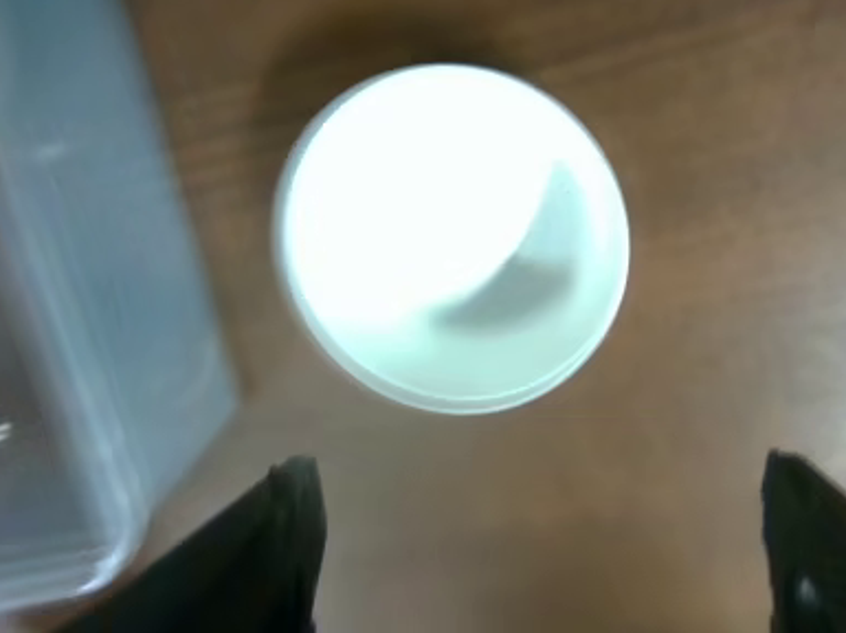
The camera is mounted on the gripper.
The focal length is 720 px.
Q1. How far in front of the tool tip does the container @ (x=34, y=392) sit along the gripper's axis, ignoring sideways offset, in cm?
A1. 20.1 cm.

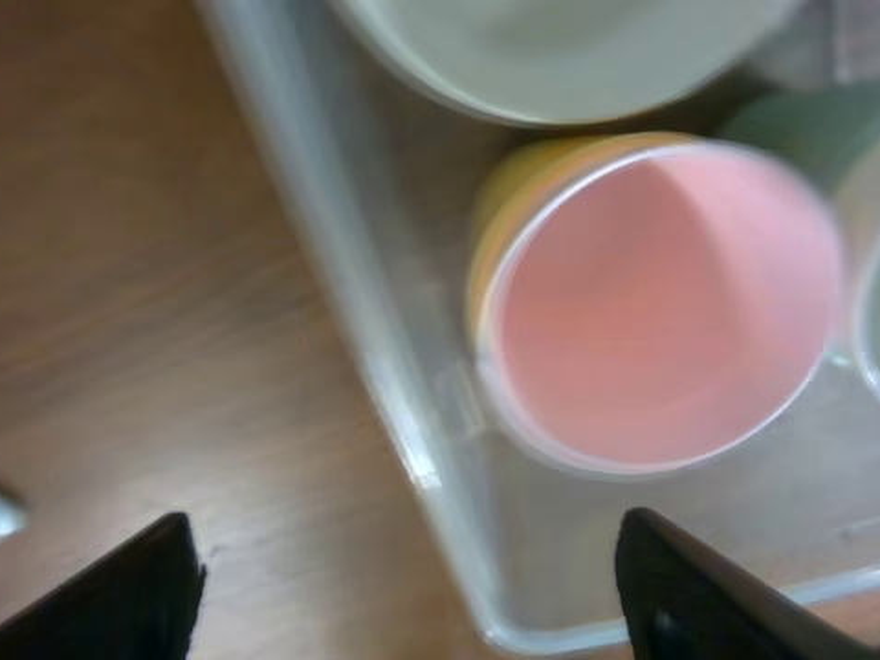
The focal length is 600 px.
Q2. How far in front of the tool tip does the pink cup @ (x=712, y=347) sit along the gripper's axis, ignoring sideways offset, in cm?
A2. 5.9 cm.

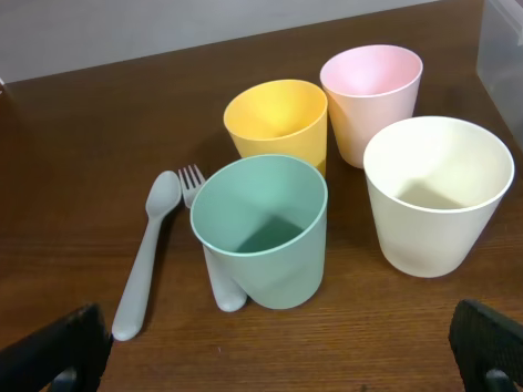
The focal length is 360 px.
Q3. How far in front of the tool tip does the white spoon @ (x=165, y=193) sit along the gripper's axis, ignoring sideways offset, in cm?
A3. 22.7 cm.

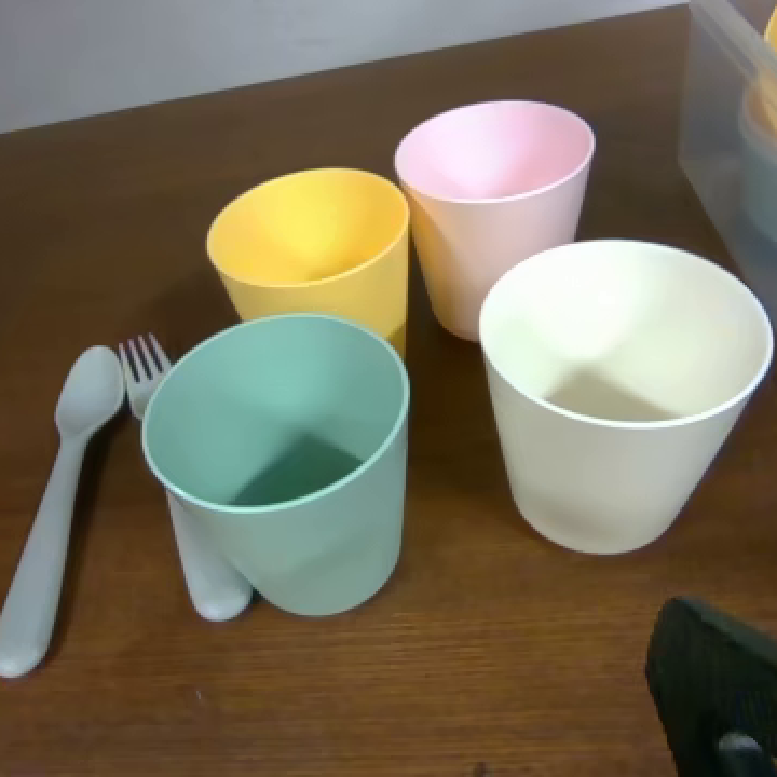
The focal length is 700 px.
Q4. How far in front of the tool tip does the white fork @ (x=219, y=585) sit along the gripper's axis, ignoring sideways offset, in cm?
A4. 12.5 cm.

